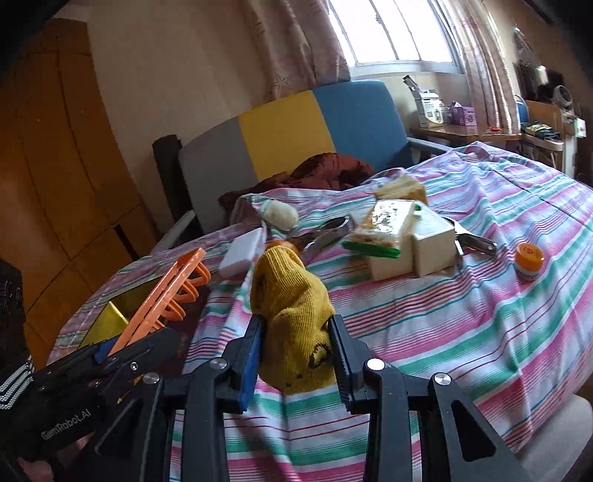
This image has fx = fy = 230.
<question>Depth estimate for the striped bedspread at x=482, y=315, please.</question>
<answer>The camera is 15.4 centimeters from the striped bedspread at x=482, y=315.</answer>
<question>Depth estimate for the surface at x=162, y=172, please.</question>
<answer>The camera is 106.7 centimeters from the surface at x=162, y=172.</answer>
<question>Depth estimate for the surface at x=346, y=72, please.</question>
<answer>The camera is 81.6 centimeters from the surface at x=346, y=72.</answer>
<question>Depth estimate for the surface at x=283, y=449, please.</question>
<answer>The camera is 12.4 centimeters from the surface at x=283, y=449.</answer>
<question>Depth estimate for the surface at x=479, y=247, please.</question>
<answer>The camera is 21.7 centimeters from the surface at x=479, y=247.</answer>
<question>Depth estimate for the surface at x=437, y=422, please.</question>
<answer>The camera is 4.6 centimeters from the surface at x=437, y=422.</answer>
